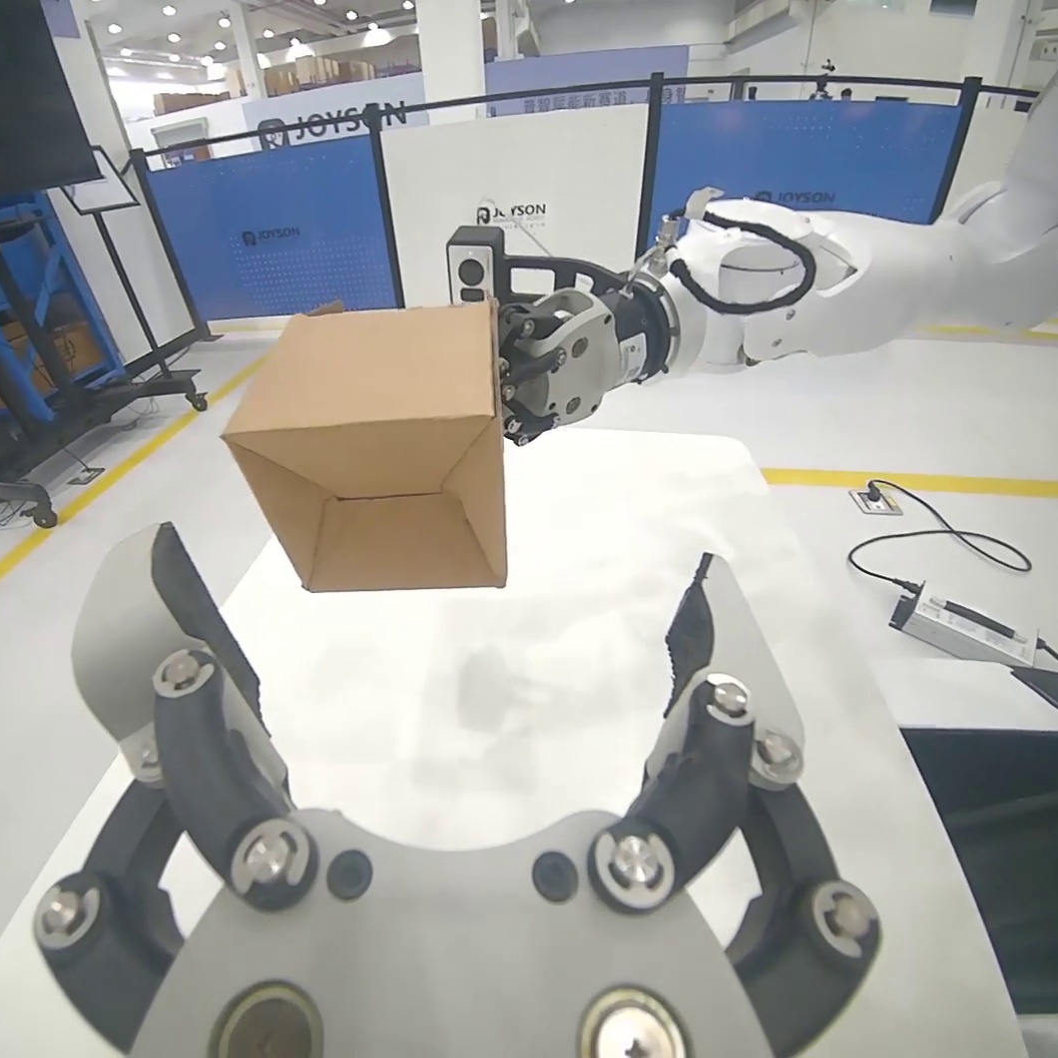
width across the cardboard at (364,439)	8.2 centimetres
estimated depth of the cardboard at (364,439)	14.4 centimetres
